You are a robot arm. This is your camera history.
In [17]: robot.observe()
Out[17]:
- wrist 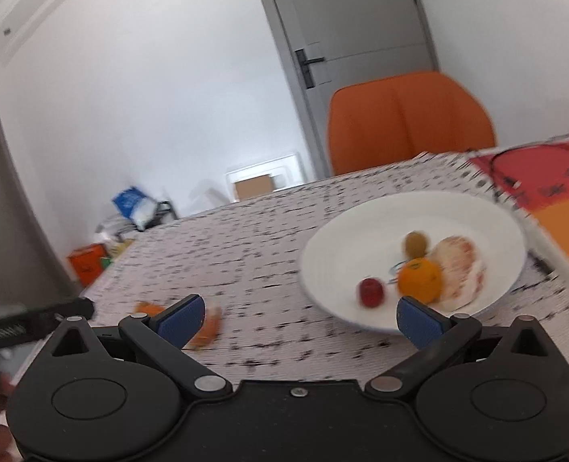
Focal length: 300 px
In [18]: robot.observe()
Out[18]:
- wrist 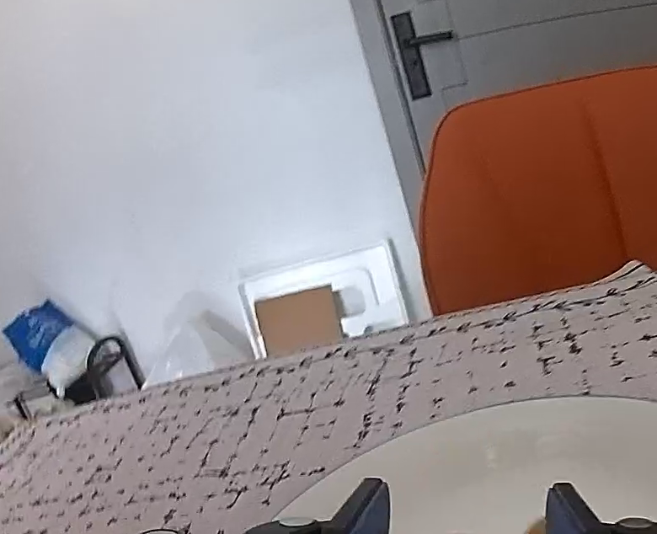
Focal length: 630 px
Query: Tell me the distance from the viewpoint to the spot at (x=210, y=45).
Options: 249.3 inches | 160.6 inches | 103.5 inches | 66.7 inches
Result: 66.7 inches
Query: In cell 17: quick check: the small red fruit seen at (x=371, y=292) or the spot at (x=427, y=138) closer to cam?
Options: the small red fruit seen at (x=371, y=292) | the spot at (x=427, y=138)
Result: the small red fruit seen at (x=371, y=292)
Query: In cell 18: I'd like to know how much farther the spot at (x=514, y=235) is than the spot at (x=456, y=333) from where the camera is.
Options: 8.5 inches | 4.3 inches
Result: 8.5 inches
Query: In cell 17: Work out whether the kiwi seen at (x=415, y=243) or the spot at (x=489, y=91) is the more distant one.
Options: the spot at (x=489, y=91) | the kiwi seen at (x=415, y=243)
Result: the spot at (x=489, y=91)
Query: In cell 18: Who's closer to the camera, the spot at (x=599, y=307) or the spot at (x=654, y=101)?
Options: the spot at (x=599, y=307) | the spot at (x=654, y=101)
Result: the spot at (x=599, y=307)
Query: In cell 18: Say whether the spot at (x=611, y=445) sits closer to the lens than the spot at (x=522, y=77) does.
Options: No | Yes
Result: Yes
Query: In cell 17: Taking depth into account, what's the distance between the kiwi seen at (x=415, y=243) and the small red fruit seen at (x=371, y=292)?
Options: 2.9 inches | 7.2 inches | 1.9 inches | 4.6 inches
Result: 2.9 inches
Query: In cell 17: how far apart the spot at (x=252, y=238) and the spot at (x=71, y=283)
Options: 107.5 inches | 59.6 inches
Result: 107.5 inches
